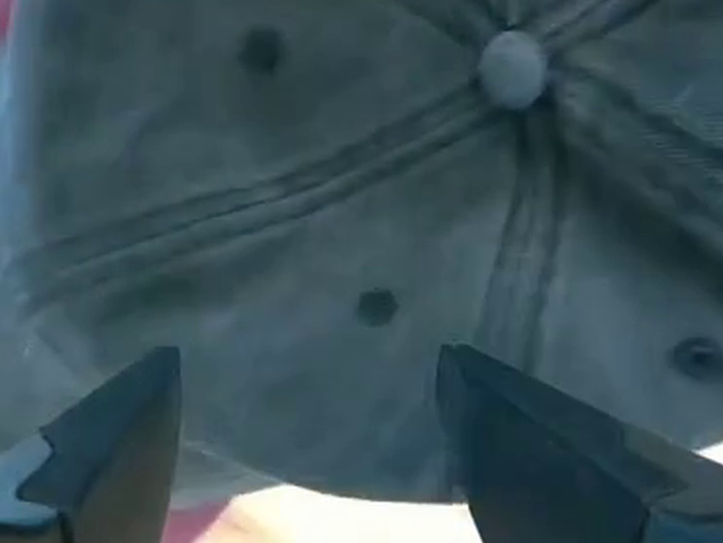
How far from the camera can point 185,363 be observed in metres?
0.11

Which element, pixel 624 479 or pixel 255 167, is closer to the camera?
pixel 624 479

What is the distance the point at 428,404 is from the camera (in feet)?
0.36

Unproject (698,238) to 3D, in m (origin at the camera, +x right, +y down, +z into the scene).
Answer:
(0.051, -0.005, 0.107)

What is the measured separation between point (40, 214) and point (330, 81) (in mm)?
55

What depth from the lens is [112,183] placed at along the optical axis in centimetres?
10.3

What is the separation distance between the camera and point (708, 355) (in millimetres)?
109

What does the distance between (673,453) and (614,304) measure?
0.127ft

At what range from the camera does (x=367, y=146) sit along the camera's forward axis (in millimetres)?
106

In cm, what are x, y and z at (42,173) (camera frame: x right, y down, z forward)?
(-5.4, -1.7, 10.2)

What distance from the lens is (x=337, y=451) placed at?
0.363 feet

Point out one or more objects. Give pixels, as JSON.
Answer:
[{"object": "top button", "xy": [514, 63]}]

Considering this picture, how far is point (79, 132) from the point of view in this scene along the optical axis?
100 mm

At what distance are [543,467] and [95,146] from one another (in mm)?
82

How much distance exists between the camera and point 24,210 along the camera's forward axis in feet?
0.34

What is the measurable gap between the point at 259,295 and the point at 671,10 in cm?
7.5

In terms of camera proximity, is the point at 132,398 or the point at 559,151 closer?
the point at 132,398
